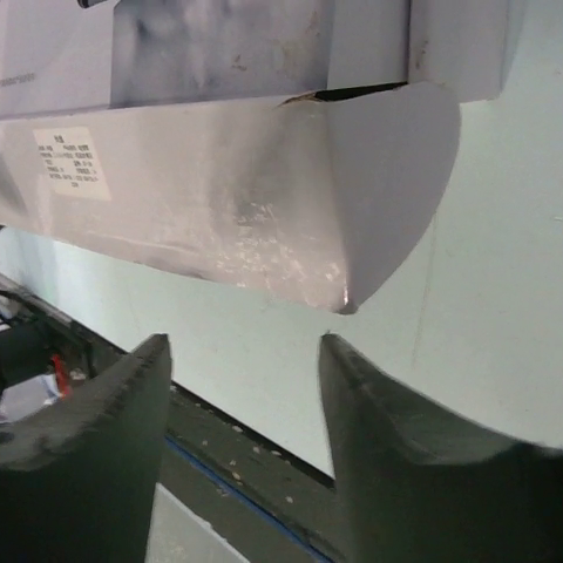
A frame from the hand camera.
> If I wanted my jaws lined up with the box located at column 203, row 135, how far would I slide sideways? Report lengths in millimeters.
12 millimeters to the left
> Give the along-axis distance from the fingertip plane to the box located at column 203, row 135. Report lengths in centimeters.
4.7 centimeters
